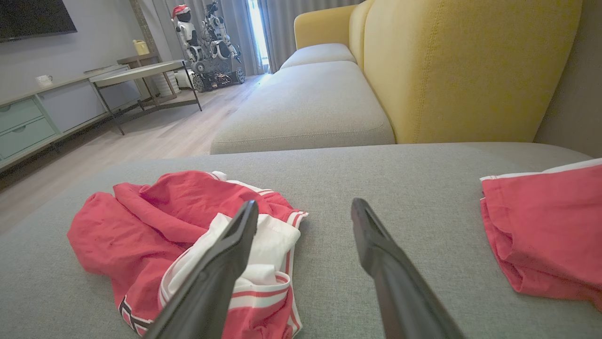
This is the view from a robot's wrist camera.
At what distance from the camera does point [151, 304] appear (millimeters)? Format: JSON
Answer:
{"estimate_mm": 220}
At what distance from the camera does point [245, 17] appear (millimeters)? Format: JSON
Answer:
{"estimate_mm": 3233}
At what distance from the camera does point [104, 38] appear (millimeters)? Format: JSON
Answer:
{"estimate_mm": 2397}
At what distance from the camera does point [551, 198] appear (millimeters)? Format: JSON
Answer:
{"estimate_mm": 229}
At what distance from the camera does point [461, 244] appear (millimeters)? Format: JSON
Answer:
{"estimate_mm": 242}
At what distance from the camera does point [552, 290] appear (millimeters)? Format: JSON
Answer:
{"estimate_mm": 185}
